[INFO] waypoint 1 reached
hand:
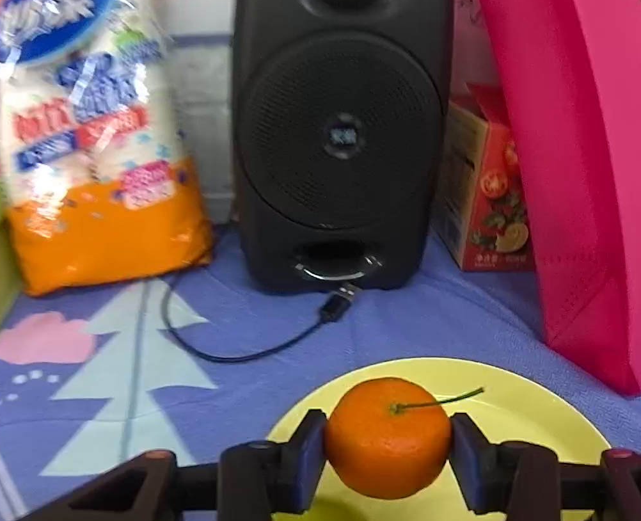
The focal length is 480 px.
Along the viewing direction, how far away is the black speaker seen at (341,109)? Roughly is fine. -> About 26 centimetres
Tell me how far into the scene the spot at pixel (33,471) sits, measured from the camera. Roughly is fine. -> About 20 centimetres
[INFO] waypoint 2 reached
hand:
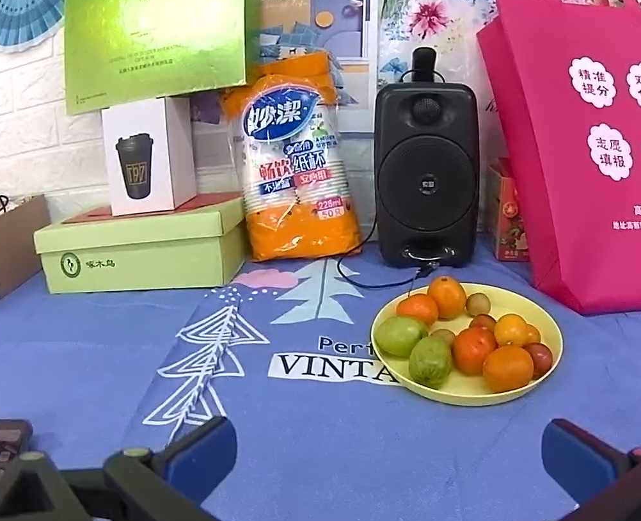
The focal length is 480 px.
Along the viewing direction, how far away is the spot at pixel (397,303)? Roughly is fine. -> About 49 centimetres
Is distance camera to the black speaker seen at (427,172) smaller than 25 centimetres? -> Nope
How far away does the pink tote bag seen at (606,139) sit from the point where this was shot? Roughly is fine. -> About 49 centimetres
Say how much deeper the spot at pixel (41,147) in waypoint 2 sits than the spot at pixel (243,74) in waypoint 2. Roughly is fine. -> About 14 centimetres
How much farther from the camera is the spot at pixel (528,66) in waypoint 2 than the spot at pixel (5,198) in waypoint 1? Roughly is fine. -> 22 centimetres
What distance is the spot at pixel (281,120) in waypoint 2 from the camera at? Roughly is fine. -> About 60 centimetres
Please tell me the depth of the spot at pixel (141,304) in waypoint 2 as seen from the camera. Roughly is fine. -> About 56 centimetres
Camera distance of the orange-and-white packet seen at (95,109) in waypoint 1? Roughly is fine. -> About 27 centimetres
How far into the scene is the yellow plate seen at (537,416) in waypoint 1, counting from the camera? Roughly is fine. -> About 23 centimetres
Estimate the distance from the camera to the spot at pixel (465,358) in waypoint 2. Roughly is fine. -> About 39 centimetres
